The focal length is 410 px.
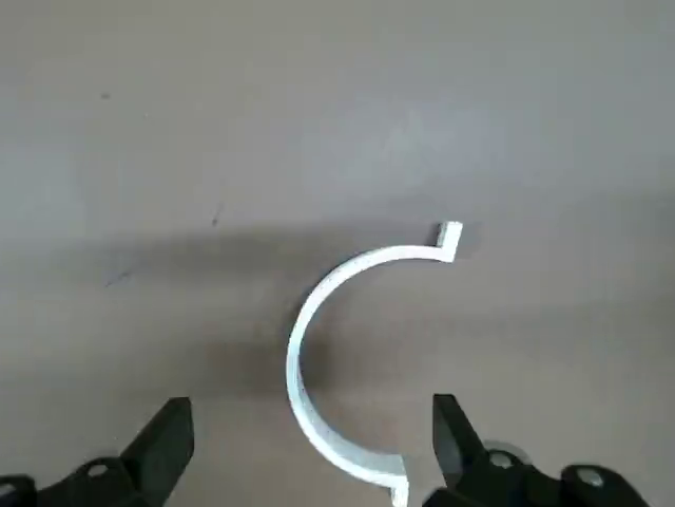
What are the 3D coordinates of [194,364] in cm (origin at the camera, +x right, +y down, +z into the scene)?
(-9.6, 7.3, 27.1)

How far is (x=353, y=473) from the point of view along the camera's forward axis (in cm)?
27.2

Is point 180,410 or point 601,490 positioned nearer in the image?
point 601,490

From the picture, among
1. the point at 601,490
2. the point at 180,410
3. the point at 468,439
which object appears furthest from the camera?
the point at 180,410

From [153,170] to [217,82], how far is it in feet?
0.220

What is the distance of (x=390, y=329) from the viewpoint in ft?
0.888

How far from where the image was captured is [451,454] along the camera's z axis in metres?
0.111

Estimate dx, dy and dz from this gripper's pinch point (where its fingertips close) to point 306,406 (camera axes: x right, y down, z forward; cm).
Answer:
(-1.3, 4.4, 11.2)

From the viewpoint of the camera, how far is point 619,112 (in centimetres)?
25.3

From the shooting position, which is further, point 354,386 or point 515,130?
point 354,386

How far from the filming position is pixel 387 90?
25.0cm

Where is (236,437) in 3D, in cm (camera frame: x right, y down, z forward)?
(-7.0, 12.5, 27.9)

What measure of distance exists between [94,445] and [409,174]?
0.916 feet

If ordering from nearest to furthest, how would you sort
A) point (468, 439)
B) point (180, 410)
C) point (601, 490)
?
point (601, 490), point (468, 439), point (180, 410)

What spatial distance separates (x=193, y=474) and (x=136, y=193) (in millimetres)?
195

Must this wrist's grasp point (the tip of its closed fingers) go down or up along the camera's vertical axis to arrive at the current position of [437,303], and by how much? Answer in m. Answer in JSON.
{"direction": "up", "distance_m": 0.023}

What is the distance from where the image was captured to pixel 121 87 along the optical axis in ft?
0.808

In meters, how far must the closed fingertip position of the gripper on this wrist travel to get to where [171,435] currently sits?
0.053

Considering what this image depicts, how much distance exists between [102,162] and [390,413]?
0.248 metres

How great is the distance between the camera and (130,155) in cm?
25.2

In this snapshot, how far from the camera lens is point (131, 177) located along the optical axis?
25.4 centimetres

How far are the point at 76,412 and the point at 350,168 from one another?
24.6 cm

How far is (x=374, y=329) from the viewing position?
27.0 centimetres

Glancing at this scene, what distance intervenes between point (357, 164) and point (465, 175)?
0.069 m

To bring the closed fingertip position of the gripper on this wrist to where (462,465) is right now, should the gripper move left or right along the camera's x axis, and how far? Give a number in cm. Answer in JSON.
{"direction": "right", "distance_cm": 4.0}

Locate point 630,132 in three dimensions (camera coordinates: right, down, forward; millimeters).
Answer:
(183, -77, 255)

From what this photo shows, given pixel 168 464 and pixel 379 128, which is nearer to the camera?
pixel 168 464
